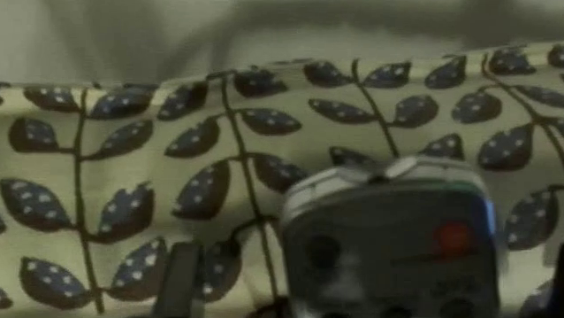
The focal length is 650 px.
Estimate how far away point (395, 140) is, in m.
0.184
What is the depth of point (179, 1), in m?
0.260
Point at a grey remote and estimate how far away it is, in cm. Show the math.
Pixel: (394, 281)
Edges: (287, 282), (499, 276)
Size in pixels = sqrt((499 - 287)^2 + (282 - 276)^2) = 212 px
True size: about 4.7 cm
Distance = focal length * true size / size in pixels = 650 * 4.7 / 212 = 14.4 cm
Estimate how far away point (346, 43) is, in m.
0.270
